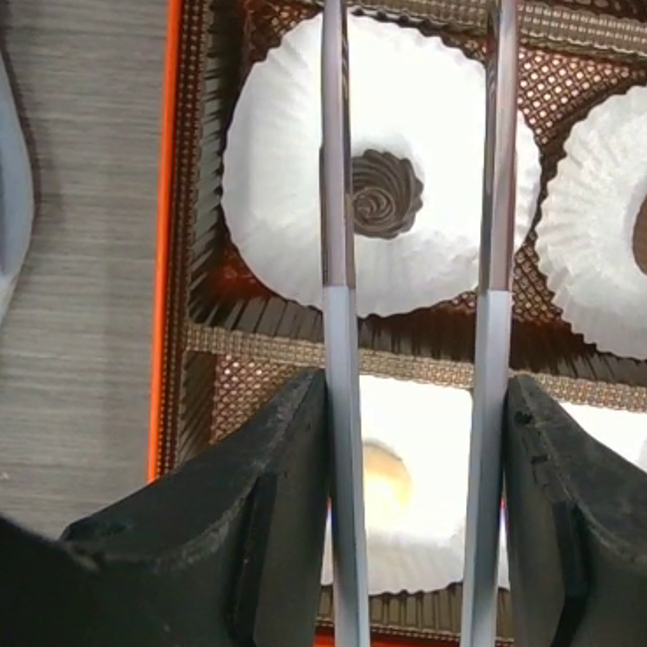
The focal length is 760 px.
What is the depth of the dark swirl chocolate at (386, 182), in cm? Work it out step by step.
Real span ≈ 2.8 cm
Endpoints: (386, 151), (386, 239)
Apparent span = 239 - 151 = 88 px
Distance = focal length · real span / apparent span = 760 · 2.8 / 88 = 24.2 cm
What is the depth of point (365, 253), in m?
0.250
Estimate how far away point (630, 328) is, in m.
0.263
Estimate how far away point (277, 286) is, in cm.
25.0
